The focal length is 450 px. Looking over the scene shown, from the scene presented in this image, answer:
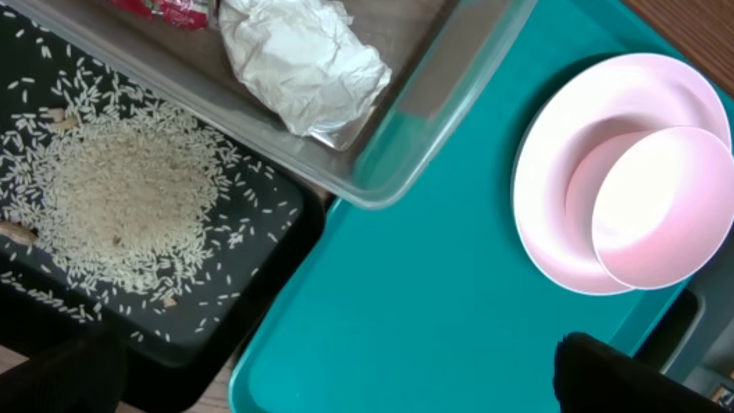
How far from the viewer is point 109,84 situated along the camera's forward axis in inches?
10.59

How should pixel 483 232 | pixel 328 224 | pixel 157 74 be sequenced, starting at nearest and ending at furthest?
pixel 157 74
pixel 328 224
pixel 483 232

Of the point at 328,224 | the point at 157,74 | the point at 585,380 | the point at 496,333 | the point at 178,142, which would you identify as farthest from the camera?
the point at 496,333

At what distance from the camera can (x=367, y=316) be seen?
0.356 metres

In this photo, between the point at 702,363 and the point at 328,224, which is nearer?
the point at 328,224

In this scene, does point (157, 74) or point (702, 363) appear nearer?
point (157, 74)

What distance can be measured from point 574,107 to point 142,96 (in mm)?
304

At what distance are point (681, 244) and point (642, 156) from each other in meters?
0.077

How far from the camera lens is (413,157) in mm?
235

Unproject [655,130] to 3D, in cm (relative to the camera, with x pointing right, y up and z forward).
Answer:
(22.7, 6.1, 36.4)

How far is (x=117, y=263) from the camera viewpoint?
0.985ft

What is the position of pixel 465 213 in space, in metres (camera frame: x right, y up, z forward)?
(0.075, -0.005, 0.352)

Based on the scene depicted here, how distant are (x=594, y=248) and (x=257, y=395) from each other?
0.907 ft

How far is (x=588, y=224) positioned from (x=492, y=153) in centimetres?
8.6

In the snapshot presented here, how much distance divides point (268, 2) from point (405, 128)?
0.104m

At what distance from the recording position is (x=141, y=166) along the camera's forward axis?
0.939 ft

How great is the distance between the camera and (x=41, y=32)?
0.253 m

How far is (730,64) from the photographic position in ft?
1.224

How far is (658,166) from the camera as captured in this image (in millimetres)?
369

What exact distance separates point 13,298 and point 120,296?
0.221ft

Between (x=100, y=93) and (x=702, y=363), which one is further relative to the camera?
(x=702, y=363)

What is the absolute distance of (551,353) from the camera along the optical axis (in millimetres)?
407

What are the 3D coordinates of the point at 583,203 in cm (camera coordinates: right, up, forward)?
(16.0, 0.2, 34.2)
